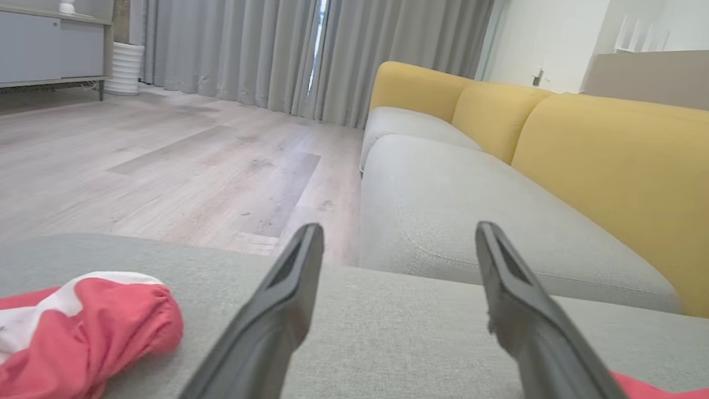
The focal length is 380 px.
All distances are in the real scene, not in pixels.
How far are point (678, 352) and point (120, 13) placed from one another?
11.435ft

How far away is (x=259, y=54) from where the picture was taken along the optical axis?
350.8cm

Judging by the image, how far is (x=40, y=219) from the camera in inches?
44.63

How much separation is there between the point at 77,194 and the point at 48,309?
50.54 inches

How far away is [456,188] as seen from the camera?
2.870 feet

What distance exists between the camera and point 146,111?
2596 millimetres

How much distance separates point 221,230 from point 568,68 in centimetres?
180.8

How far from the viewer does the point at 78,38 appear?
7.419 feet

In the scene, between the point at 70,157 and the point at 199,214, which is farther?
the point at 70,157

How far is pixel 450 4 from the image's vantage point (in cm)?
332.6

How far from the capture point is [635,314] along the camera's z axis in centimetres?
44.0

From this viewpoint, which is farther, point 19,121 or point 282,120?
point 282,120

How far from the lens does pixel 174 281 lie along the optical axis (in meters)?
0.360

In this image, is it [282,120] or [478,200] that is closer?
[478,200]

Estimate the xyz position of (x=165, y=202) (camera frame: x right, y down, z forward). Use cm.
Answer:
(-63.7, 1.2, 137.7)

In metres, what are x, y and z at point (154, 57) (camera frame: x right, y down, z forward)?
(-1.733, -1.238, 3.519)

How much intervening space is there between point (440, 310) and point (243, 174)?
5.086ft

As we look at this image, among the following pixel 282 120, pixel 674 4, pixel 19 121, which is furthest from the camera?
pixel 282 120

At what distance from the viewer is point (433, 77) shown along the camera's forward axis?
2688 mm

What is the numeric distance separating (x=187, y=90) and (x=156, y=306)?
3.763m

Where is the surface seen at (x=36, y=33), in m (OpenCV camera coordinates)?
(-1.542, -0.810, 1.976)

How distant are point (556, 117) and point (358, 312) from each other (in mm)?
1296

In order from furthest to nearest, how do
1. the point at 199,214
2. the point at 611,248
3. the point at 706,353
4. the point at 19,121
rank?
the point at 19,121, the point at 199,214, the point at 611,248, the point at 706,353
